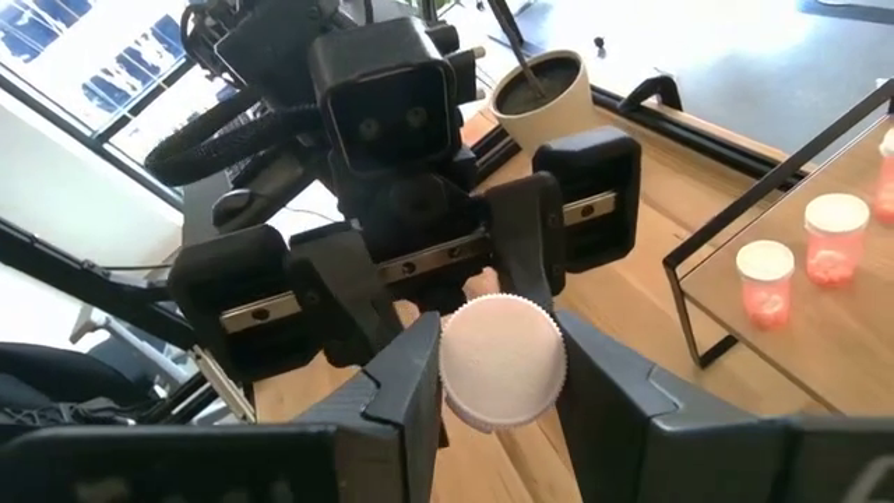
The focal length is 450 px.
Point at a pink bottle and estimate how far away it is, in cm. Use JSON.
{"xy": [764, 257], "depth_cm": 25.1}
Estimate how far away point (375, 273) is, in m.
0.165
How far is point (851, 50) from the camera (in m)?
1.596
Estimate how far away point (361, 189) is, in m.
0.180
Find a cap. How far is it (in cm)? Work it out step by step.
Pixel: (500, 356)
Edges: (490, 295), (514, 425)
Span in the image = sqrt((514 - 490)^2 + (425 - 295)^2) = 132 px
True span ≈ 2.6 cm
Distance from the camera = focal length * true span / span in the image = 450 * 2.6 / 132 = 8.9 cm
